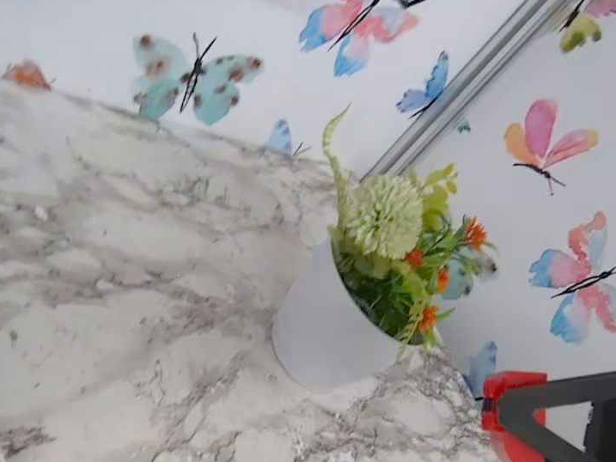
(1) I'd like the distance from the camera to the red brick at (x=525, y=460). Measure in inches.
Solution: 9.4 inches
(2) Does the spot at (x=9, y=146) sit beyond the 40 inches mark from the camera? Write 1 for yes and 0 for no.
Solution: 0
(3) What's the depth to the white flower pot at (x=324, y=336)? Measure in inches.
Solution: 19.6 inches
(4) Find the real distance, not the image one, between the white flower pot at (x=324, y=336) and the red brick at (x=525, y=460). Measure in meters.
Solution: 0.271 meters
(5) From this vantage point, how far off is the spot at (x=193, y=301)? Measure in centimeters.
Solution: 52.1 centimeters
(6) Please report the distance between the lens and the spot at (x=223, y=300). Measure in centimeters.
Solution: 54.9 centimeters
